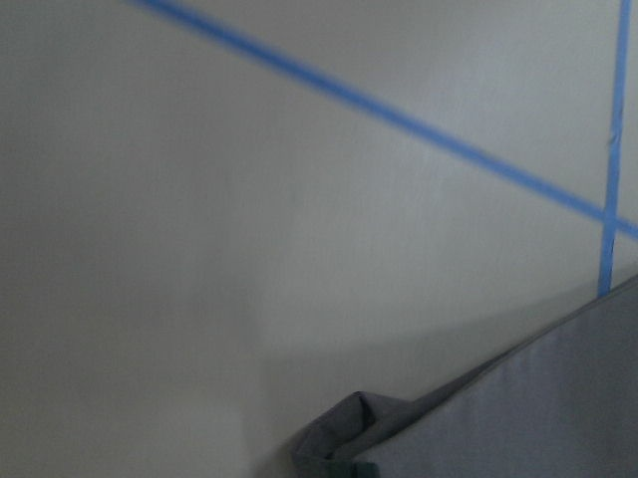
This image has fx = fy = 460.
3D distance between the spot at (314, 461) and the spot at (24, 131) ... 7.5 inches
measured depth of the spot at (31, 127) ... 8.1 inches
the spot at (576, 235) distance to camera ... 11.3 inches
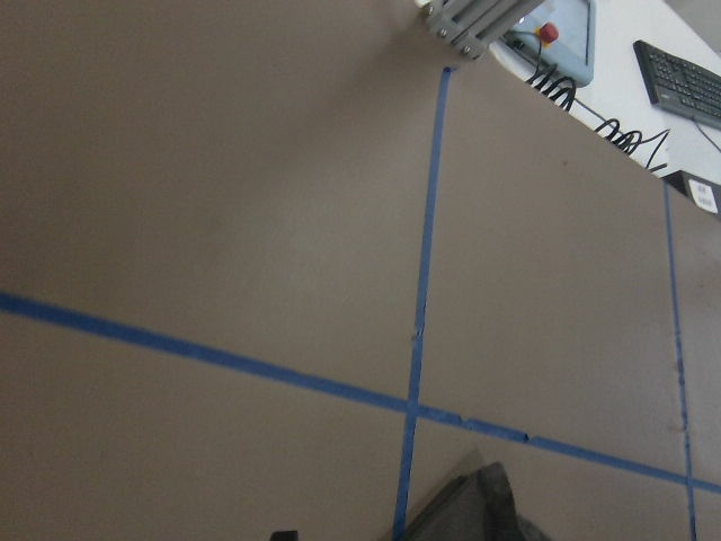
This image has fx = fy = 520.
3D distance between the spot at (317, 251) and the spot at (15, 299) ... 7.4 inches
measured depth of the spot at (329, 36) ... 17.6 inches
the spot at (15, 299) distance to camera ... 10.8 inches
